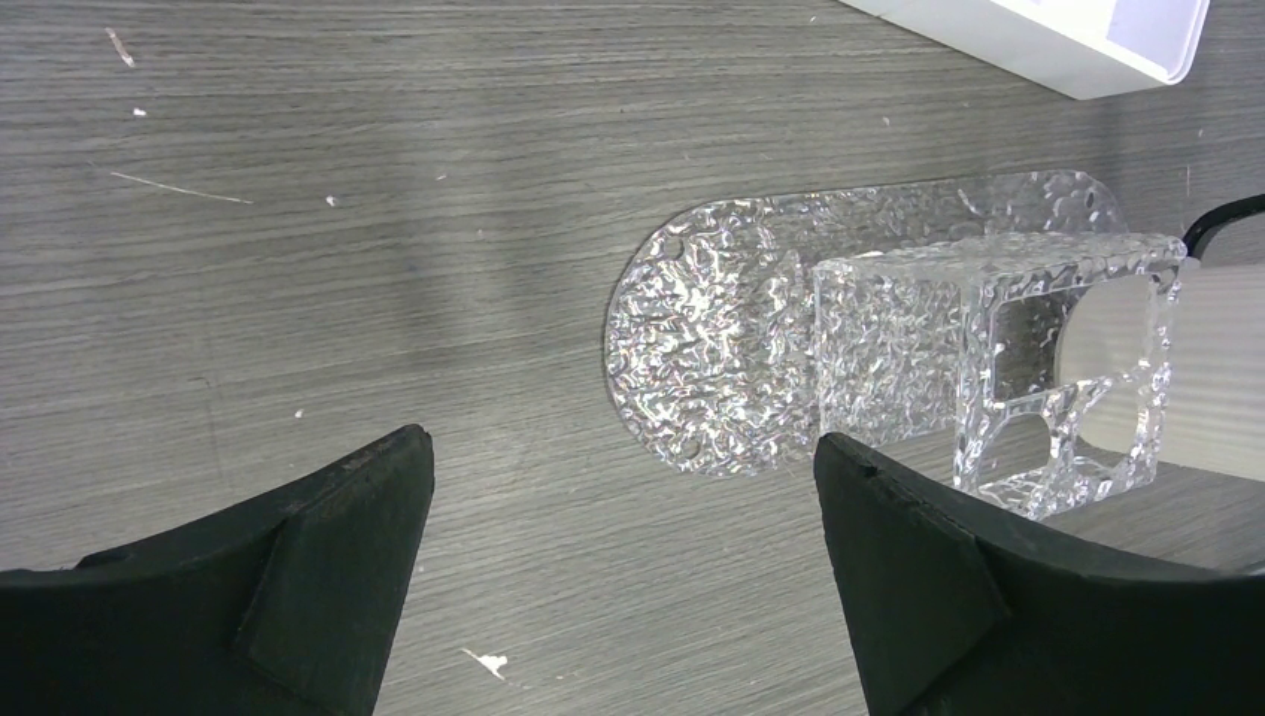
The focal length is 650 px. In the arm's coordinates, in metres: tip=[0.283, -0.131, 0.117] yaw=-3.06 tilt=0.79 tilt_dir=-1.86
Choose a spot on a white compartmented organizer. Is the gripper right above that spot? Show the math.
White compartmented organizer: pixel (1095, 48)
Spot straight below the gripper: (531, 370)
Offset right in the picture ≈ 0.221 m
Offset up in the picture ≈ 0.126 m
Picture right, in the arm's axes = (cos(yaw), sin(yaw)) = (cos(-3.06), sin(-3.06)) = (-0.997, -0.082)
Picture up, in the arm's axes = (-sin(yaw), cos(yaw)) = (0.082, -0.997)
Move = offset right × picture right + offset up × picture up = 0.221 × (-0.997, -0.082) + 0.126 × (0.082, -0.997) = (-0.210, -0.144) m
Goal = tip + move = (0.283, -0.131) + (-0.210, -0.144) = (0.073, -0.275) m
Distance to move = √((-0.210)² + (-0.144)²) = 0.255 m
Lined up (within 0.02 m)? 0.255 ≥ 0.02, so no
